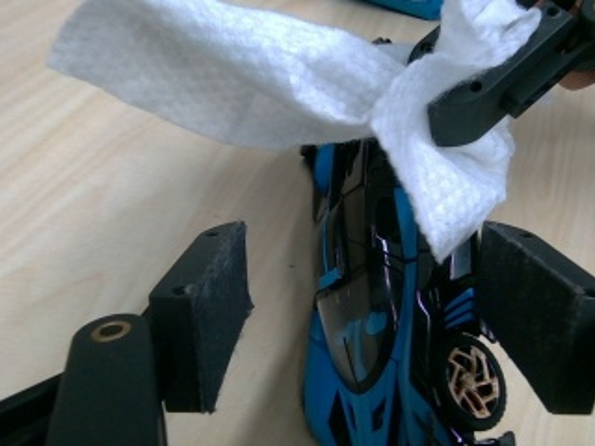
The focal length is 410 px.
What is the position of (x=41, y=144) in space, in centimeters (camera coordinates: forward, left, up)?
(16.8, 10.2, 3.2)

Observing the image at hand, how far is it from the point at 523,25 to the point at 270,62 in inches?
2.43

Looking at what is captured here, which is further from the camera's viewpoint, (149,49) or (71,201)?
(71,201)

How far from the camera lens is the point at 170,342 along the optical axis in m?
0.072

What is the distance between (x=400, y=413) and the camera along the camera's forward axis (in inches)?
4.09

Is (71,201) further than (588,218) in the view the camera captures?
No

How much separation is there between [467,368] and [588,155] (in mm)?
224

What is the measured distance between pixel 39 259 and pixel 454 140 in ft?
0.472

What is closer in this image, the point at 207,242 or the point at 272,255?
the point at 207,242

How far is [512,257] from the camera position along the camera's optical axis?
77 millimetres

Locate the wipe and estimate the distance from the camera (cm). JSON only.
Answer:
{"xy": [240, 75], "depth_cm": 10.2}

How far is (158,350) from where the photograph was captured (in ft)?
0.231

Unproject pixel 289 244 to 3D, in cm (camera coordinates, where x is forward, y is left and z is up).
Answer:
(17.1, 0.3, -0.9)

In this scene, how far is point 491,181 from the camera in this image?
107 mm

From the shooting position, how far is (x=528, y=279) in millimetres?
72

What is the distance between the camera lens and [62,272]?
0.485 feet

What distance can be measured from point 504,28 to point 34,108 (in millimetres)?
178

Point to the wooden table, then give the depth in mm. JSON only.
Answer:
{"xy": [45, 205], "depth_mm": 157}

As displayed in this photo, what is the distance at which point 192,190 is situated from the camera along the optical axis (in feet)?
0.568
